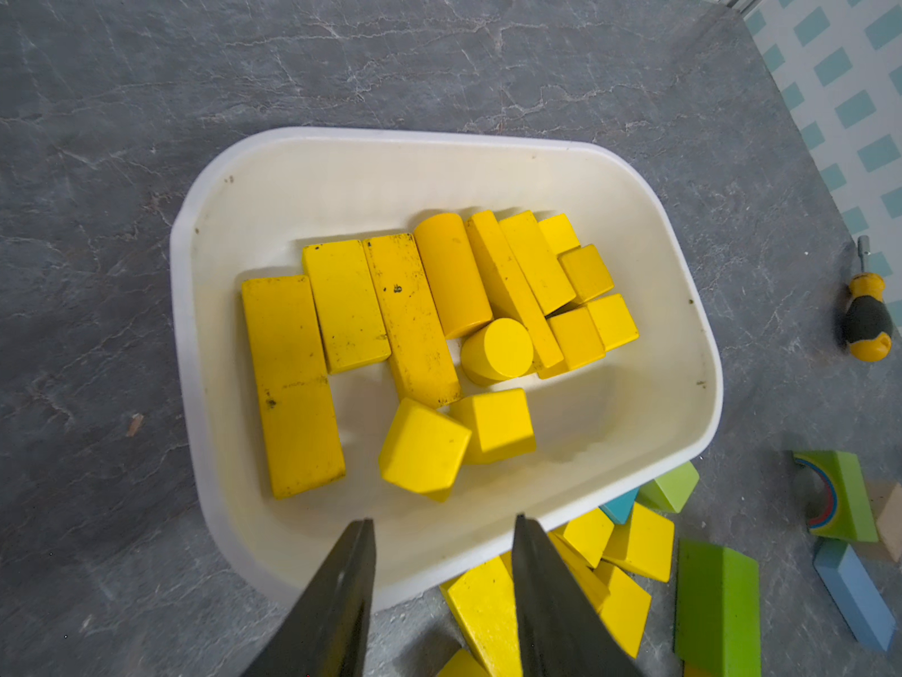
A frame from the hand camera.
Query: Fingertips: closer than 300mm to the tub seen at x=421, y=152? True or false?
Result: True.
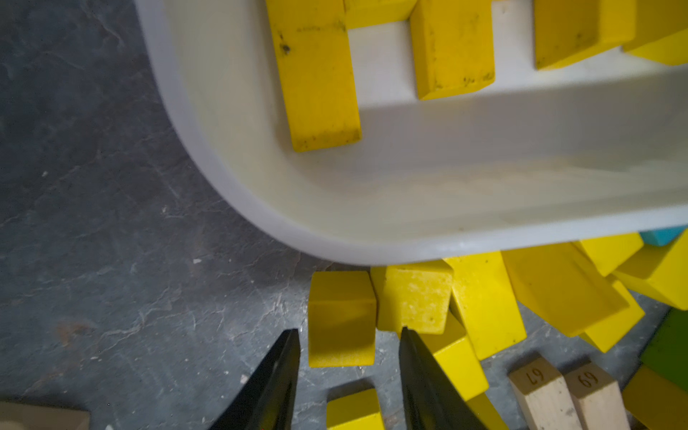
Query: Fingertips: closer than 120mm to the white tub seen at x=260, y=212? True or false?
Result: True.
